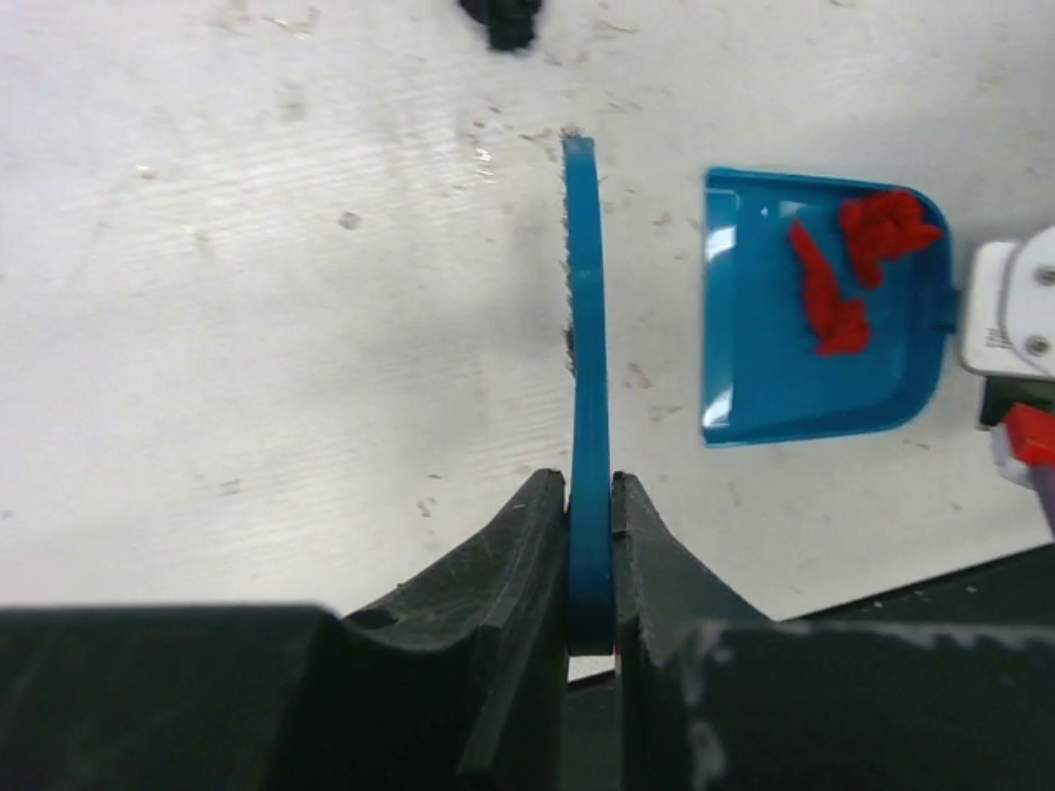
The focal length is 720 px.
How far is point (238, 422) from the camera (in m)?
0.305
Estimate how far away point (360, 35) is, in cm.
28.4
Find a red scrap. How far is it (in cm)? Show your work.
Pixel: (887, 231)
Opposite edges: (849, 254), (917, 199)
Apparent span = √((917 - 849)² + (254 - 199)²) = 87 px
Physical span ≈ 3.9 cm
Depth = focal length · physical span / apparent span = 720 · 3.9 / 87 = 32.3 cm
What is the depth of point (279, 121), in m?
0.285
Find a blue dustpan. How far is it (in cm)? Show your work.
Pixel: (785, 394)
Opposite edges: (826, 436), (832, 178)
Apparent span = √((832 - 826)² + (436 - 178)²) = 258 px
Physical span ≈ 12.4 cm
Depth = focal length · physical span / apparent span = 720 · 12.4 / 258 = 34.6 cm
